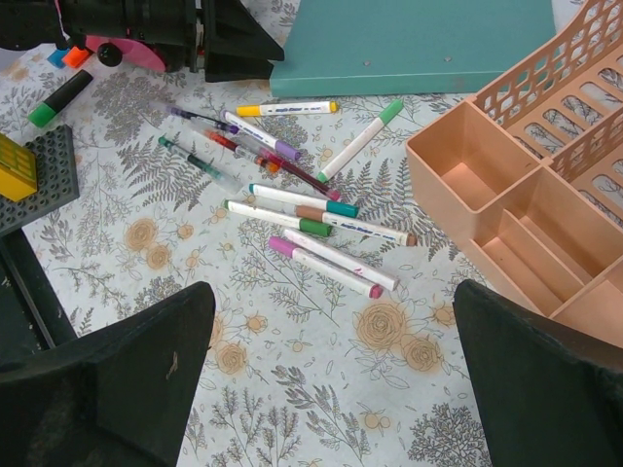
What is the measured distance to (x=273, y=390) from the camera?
36.8 centimetres

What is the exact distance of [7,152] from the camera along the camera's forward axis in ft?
1.715

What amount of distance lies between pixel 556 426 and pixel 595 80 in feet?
1.434

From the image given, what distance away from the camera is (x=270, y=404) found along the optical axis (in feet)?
1.193

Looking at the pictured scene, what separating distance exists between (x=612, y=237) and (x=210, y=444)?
0.352 meters

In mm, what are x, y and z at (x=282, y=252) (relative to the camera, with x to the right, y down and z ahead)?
(-27, 19, 417)

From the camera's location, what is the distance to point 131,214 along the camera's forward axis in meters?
0.500

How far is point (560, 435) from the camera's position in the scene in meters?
0.076

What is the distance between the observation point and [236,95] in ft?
1.751

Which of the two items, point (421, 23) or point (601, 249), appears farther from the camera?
point (421, 23)

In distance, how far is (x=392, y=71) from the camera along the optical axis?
1.489 ft

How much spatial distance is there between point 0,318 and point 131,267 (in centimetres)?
16.6

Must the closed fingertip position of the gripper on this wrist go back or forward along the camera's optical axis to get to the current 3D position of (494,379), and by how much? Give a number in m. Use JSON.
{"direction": "back", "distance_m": 0.041}

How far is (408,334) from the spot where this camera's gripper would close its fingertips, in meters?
0.228

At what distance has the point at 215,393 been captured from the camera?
1.253 ft

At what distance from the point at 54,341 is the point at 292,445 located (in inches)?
11.31

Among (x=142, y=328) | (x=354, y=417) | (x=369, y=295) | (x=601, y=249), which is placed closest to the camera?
(x=142, y=328)

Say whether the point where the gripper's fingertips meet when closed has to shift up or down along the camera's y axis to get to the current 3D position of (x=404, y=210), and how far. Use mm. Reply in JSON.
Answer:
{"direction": "up", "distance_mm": 42}

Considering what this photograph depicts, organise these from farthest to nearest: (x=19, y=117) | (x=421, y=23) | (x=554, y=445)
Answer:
(x=19, y=117)
(x=421, y=23)
(x=554, y=445)

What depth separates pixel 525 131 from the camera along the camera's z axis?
398mm

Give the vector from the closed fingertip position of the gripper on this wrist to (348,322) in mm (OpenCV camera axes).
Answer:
(26, 59, 225)

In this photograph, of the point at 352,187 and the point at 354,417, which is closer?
the point at 354,417

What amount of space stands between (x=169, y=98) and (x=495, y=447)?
56.6 cm

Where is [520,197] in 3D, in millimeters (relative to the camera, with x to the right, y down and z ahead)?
(159, -27, 311)

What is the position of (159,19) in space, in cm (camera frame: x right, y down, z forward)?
(-14.9, -21.0, 42.2)

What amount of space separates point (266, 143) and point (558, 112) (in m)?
0.303

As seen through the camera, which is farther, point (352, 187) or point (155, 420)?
point (352, 187)
